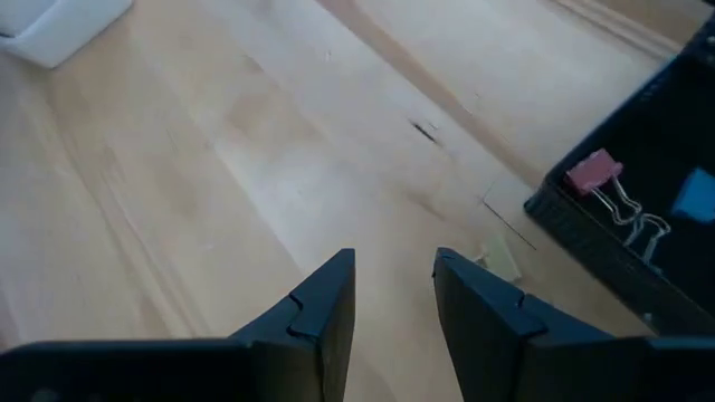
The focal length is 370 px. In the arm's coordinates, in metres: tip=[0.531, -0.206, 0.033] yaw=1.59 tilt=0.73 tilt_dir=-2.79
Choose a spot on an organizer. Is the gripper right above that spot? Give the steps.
Organizer: at (641, 229)
Where the gripper would land: (414, 275)
Error right in the picture ≈ 0.075 m
Error up in the picture ≈ 0.013 m
Picture right, in the arm's axes = (cos(yaw), sin(yaw)) = (cos(1.59), sin(1.59)) = (-0.019, 1.000)
Picture up, in the arm's axes = (-sin(yaw), cos(yaw)) = (-1.000, -0.019)
Move = error right * picture right + error up * picture up = 0.075 * (-0.019, 1.000) + 0.013 * (-1.000, -0.019) = (-0.014, 0.075) m
Target = tip + move = (0.531, -0.206) + (-0.014, 0.075) = (0.517, -0.131) m
Distance to move = sqrt((-0.014)^2 + 0.075^2) = 0.076 m
Lined up (within 0.02 m)? 0.076 >= 0.02, so no
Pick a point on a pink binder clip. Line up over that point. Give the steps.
Pink binder clip: at (596, 173)
Where the gripper would land: (414, 275)
Error right in the picture ≈ 0.064 m
Error up in the picture ≈ 0.031 m
Picture right, in the arm's axes = (cos(yaw), sin(yaw)) = (cos(1.59), sin(1.59)) = (-0.019, 1.000)
Picture up, in the arm's axes = (-sin(yaw), cos(yaw)) = (-1.000, -0.019)
Move = error right * picture right + error up * picture up = 0.064 * (-0.019, 1.000) + 0.031 * (-1.000, -0.019) = (-0.032, 0.063) m
Target = tip + move = (0.531, -0.206) + (-0.032, 0.063) = (0.499, -0.143) m
Distance to move = sqrt((-0.032)^2 + 0.063^2) = 0.071 m
Lined up before the move (within 0.02 m)? 0.071 >= 0.02, so no
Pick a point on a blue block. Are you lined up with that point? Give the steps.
Blue block: at (695, 199)
Where the gripper would land: (414, 275)
Error right in the picture ≈ 0.091 m
Error up in the picture ≈ 0.021 m
Picture right, in the arm's axes = (cos(yaw), sin(yaw)) = (cos(1.59), sin(1.59)) = (-0.019, 1.000)
Picture up, in the arm's axes = (-sin(yaw), cos(yaw)) = (-1.000, -0.019)
Move = error right * picture right + error up * picture up = 0.091 * (-0.019, 1.000) + 0.021 * (-1.000, -0.019) = (-0.023, 0.091) m
Target = tip + move = (0.531, -0.206) + (-0.023, 0.091) = (0.508, -0.115) m
Distance to move = sqrt((-0.023)^2 + 0.091^2) = 0.094 m
Lined up (within 0.02 m)? 0.094 >= 0.02, so no
